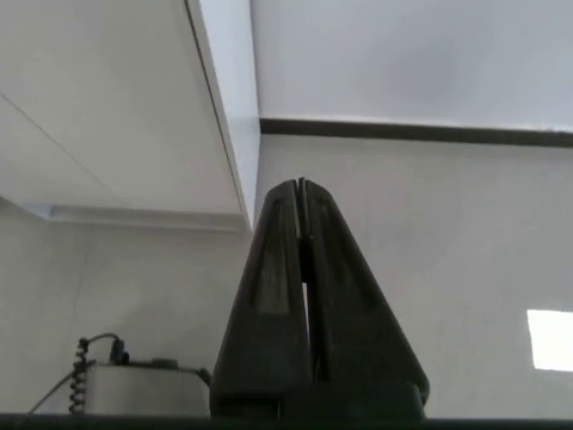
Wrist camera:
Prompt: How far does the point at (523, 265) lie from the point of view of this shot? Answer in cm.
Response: 105.6

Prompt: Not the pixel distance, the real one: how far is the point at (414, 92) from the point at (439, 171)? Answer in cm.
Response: 25.8

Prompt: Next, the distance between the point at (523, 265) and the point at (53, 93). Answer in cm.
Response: 112.6

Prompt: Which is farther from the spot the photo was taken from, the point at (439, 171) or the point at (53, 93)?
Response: point at (439, 171)

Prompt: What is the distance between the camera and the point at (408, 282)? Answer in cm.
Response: 104.2

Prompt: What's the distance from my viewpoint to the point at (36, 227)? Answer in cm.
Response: 105.8

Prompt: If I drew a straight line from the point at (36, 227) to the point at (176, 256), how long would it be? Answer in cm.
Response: 40.7

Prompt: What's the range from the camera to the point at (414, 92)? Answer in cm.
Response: 96.2

